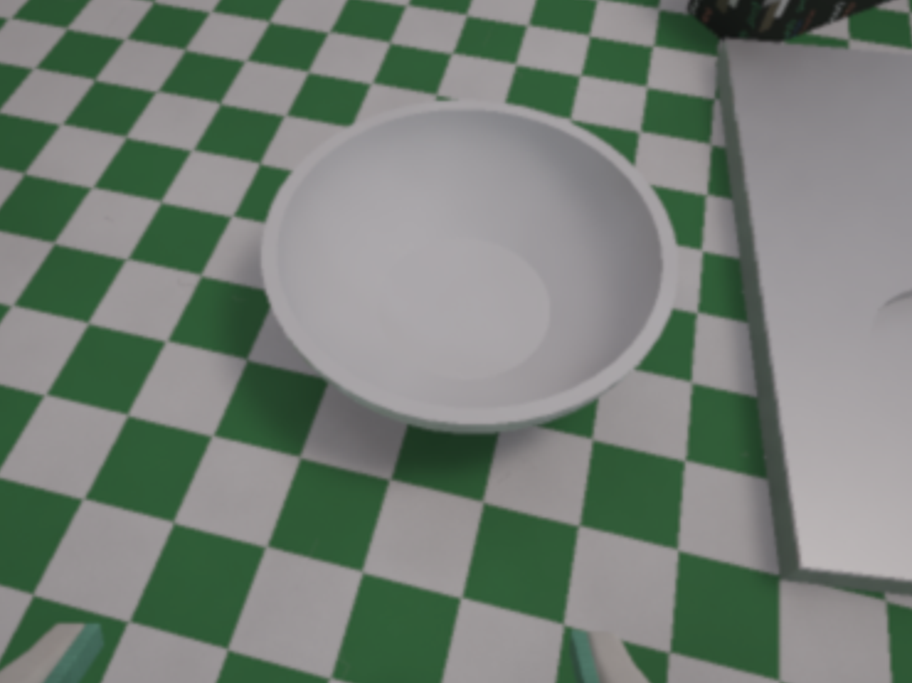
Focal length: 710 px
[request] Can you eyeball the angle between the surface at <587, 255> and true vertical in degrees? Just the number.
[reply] 50
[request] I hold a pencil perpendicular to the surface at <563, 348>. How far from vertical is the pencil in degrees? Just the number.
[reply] 35
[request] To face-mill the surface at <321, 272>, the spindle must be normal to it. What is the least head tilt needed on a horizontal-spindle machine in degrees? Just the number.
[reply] 45
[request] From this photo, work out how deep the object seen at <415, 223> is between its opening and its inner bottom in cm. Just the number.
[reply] 2.9
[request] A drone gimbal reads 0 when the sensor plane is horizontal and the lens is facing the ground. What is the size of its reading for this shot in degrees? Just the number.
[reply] 33
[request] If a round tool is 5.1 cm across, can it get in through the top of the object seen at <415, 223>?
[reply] Yes
